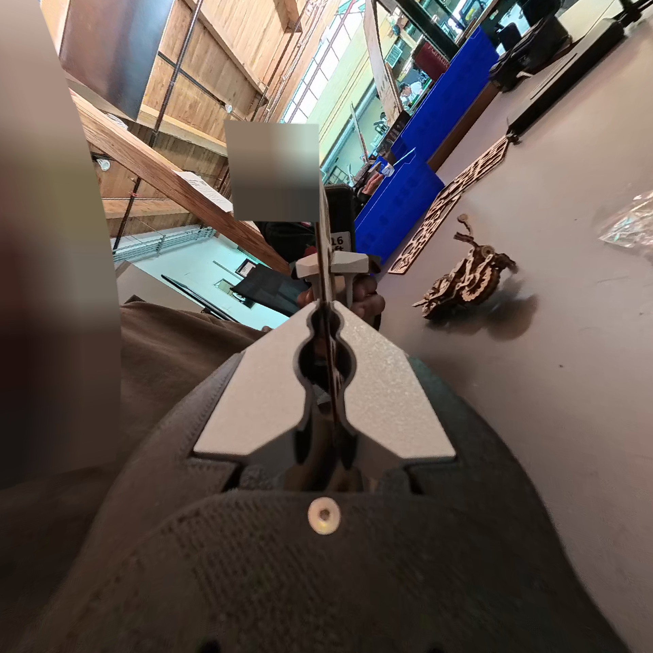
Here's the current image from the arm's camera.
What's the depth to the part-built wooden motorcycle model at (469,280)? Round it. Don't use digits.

Twenty-three centimetres

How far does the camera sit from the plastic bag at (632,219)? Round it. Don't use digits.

Eighteen centimetres

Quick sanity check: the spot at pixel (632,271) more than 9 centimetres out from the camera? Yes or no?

Yes

